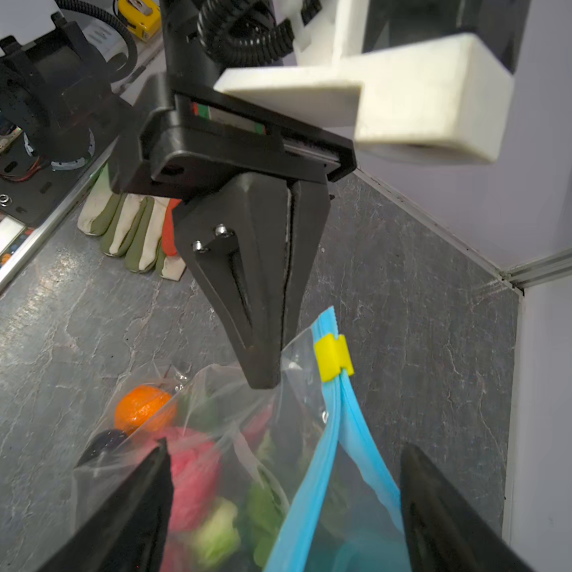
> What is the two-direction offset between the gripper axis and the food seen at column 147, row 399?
It's 14.0 centimetres left and 18.3 centimetres down.
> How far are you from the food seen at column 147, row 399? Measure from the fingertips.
It measures 30.5 centimetres.
